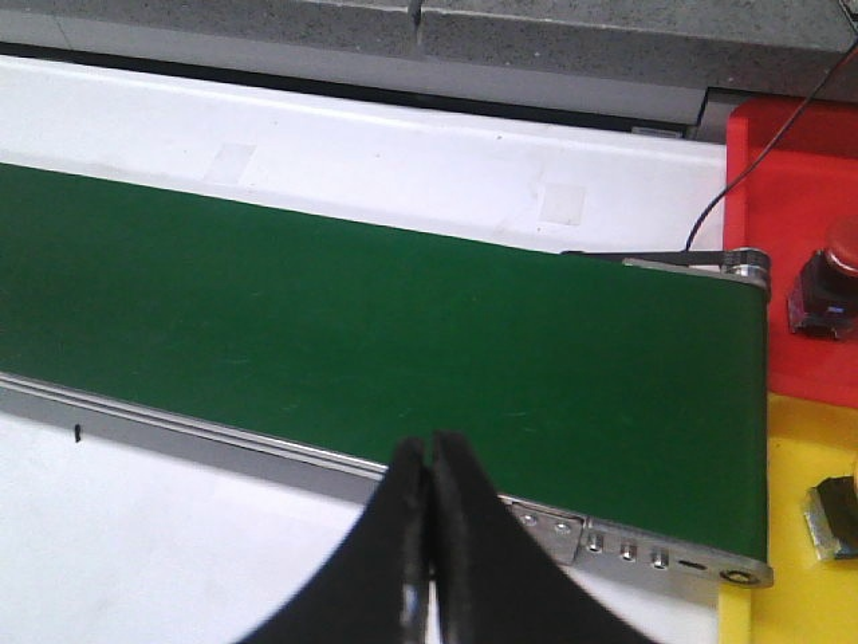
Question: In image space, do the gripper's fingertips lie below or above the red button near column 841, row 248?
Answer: below

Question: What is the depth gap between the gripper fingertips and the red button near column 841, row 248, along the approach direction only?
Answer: ~0.257 m

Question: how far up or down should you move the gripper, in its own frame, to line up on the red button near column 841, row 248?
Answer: down: 0.028 m

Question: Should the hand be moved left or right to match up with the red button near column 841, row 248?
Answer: right

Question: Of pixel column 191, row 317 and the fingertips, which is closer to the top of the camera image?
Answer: pixel column 191, row 317

